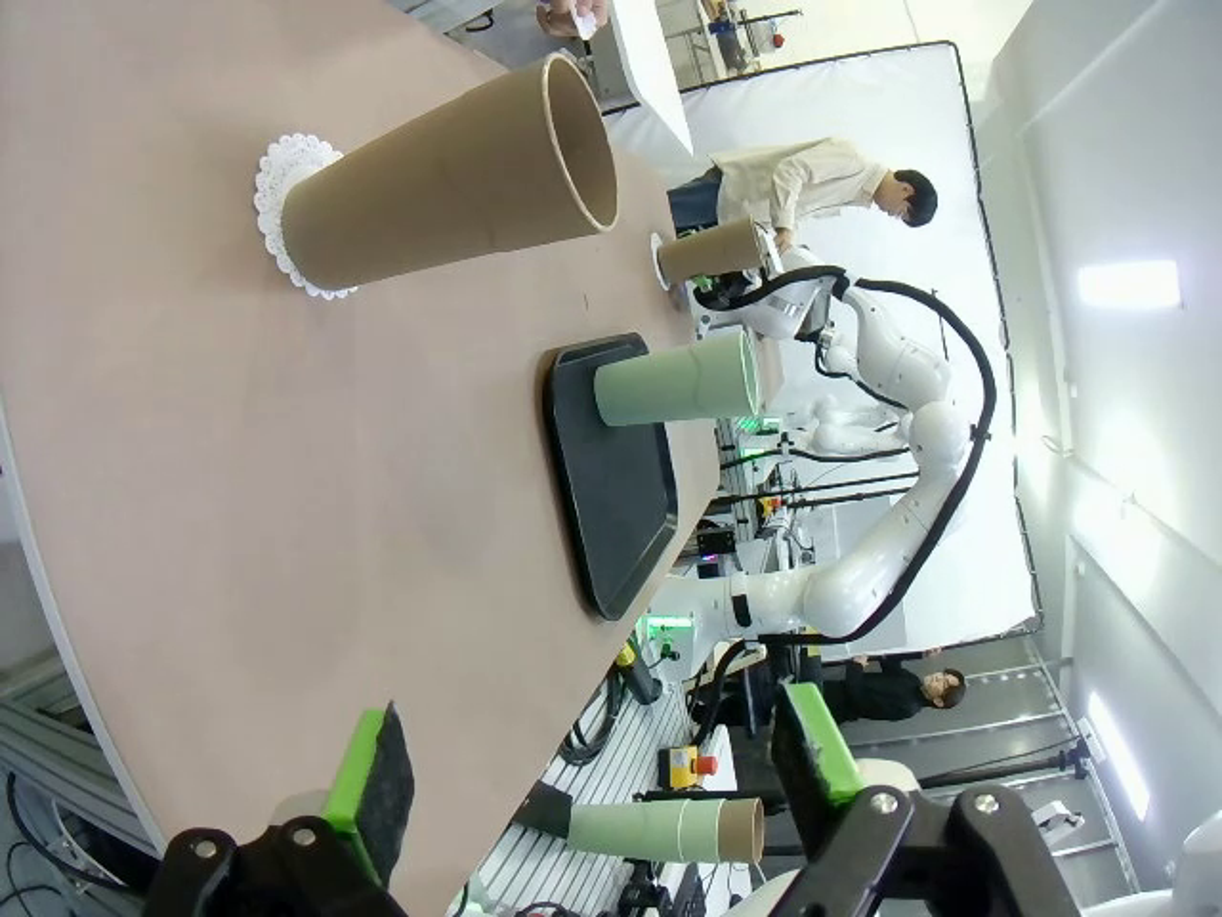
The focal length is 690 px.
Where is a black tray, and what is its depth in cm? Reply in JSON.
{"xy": [613, 469], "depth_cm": 73.2}
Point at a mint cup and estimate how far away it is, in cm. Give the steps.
Pixel: (697, 381)
Opposite edges: (673, 350), (679, 419)
Apparent span = √((679 - 673)² + (419 - 350)²) = 69 px
Real span ≈ 6.8 cm
Distance from the camera = focal length × real span / apparent span = 690 × 6.8 / 69 = 68.0 cm
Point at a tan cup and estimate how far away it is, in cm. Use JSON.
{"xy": [506, 170], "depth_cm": 26.4}
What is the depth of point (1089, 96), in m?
2.425
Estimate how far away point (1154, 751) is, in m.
2.472
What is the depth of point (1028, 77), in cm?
299.5
